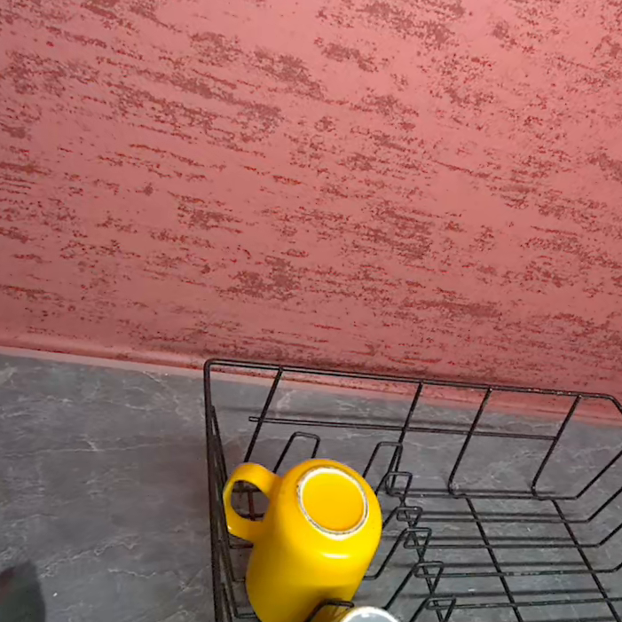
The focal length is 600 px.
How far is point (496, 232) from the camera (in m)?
0.633
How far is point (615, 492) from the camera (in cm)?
71.4
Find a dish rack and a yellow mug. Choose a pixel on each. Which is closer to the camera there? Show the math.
Dish rack: at (534, 499), depth ≈ 66.2 cm
Yellow mug: at (316, 532), depth ≈ 39.0 cm
Depths: 39.0 < 66.2
Closer: yellow mug
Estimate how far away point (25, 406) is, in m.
0.534
